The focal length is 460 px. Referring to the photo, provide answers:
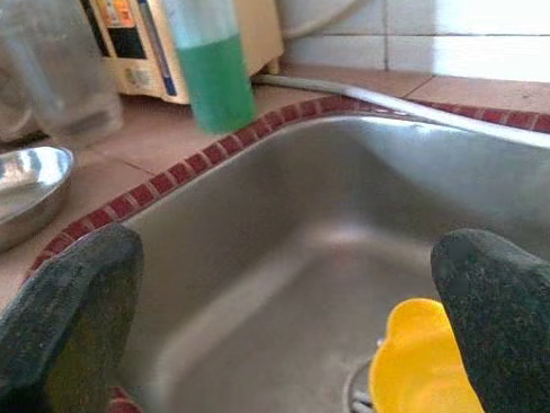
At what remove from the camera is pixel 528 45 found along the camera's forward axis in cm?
38.3

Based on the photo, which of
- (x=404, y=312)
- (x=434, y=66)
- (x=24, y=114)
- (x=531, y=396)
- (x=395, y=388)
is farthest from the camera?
(x=24, y=114)

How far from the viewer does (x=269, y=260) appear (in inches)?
18.10

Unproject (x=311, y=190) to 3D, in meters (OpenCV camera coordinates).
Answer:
(0.037, -0.017, 0.462)

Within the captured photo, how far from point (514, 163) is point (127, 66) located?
0.390 meters

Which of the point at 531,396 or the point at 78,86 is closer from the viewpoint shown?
the point at 531,396

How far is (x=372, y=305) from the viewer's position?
41.9 centimetres

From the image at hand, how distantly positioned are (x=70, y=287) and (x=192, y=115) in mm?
429

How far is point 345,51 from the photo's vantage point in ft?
1.657

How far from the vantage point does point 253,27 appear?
478 mm

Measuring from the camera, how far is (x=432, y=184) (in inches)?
15.83

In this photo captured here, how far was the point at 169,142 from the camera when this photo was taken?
43.2 cm

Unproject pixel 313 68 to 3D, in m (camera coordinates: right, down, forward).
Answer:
(0.044, -0.160, 0.530)

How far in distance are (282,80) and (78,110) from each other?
0.717 ft

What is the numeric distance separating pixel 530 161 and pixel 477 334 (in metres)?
0.291

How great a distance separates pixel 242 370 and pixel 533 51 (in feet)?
1.176

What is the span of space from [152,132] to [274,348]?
0.247 metres

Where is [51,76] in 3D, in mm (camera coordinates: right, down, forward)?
(-223, -130, 439)

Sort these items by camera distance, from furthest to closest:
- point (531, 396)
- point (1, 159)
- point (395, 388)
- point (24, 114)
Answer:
point (24, 114), point (1, 159), point (395, 388), point (531, 396)

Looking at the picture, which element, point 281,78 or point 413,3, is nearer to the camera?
point 413,3

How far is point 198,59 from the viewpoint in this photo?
0.389 meters

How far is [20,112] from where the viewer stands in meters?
0.488

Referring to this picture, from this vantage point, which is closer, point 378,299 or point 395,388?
point 395,388
